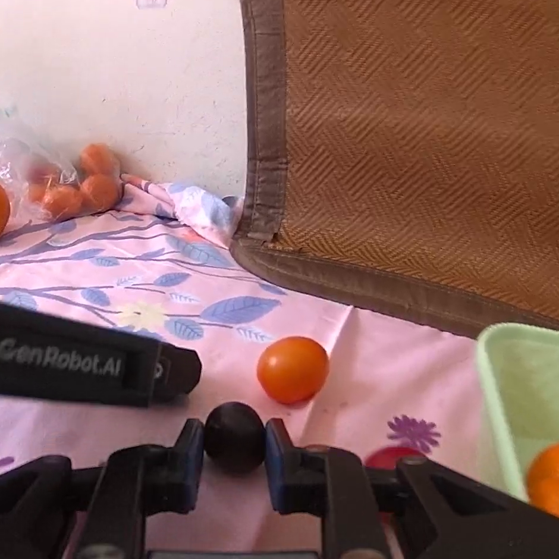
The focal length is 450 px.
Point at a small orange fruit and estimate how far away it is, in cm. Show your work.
Position in the image: (293, 368)
Edge pixels: (256, 371), (329, 371)
Span in pixels = 329 − 256 = 73 px
True span ≈ 3.2 cm
Depth = focal length × true span / span in pixels = 450 × 3.2 / 73 = 19.7 cm
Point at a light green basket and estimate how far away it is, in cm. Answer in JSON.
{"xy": [558, 383], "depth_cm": 16.5}
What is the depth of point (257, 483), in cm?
14.5
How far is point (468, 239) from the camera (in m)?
0.31
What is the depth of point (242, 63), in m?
0.33
